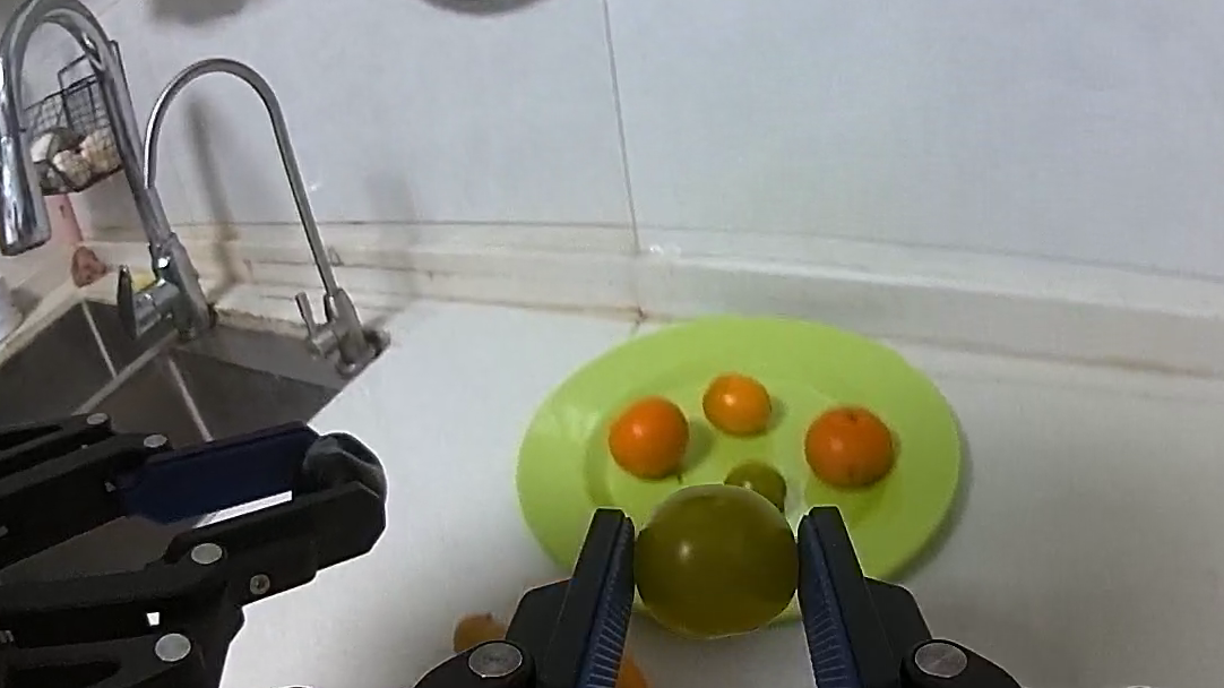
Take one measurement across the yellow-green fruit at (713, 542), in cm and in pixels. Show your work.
Real size ≈ 2.6 cm
Edges: (706, 484), (725, 636)
Apparent size = √((725 − 706)² + (636 − 484)²) = 153 px
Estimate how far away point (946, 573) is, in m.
0.28
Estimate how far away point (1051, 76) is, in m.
0.33
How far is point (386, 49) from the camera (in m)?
0.44
